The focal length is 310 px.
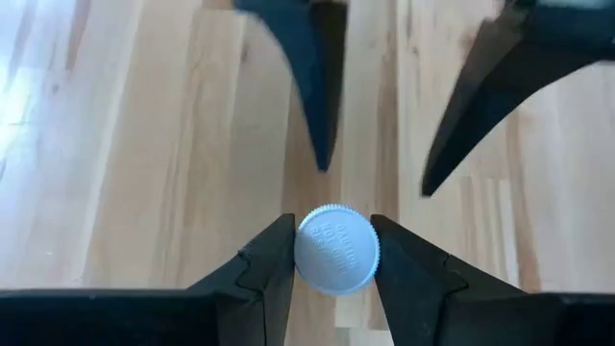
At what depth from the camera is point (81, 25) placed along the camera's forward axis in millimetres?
261

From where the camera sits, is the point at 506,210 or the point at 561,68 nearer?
the point at 561,68

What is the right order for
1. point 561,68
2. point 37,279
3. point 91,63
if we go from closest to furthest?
point 561,68, point 37,279, point 91,63

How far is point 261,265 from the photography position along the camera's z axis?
6.8cm

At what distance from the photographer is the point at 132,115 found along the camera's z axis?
243 millimetres

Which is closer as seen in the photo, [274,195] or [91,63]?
[274,195]

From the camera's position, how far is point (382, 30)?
0.268 meters

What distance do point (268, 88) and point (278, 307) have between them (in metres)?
0.209

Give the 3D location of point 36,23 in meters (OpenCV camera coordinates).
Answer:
(-0.230, -0.129, 0.261)

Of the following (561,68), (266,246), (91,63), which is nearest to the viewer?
(266,246)

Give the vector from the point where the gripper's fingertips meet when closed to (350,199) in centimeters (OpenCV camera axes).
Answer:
(2.0, -0.1, 12.3)

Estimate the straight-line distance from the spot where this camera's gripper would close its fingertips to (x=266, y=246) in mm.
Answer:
38

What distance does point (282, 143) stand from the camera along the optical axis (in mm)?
241

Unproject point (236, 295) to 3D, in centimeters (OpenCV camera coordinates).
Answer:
(-1.3, 2.2, 5.6)

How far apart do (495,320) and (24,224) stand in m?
0.291

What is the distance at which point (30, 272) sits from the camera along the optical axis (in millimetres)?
213

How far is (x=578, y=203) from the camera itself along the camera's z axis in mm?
236

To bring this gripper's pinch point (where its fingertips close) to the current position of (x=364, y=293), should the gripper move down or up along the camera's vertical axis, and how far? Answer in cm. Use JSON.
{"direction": "down", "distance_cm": 6.3}

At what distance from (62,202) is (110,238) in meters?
0.047

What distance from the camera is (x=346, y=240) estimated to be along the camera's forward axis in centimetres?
9.2

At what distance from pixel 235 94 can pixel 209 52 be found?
1.79 inches

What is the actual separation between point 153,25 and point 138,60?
3.5 centimetres

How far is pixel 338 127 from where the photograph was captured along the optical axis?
245mm

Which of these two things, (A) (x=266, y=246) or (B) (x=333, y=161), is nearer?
(A) (x=266, y=246)

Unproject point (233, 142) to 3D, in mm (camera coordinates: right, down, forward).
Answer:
(-59, -25, 240)

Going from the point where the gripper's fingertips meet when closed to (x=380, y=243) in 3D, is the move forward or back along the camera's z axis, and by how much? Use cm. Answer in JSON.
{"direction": "back", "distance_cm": 1.7}

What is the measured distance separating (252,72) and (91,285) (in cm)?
19.5
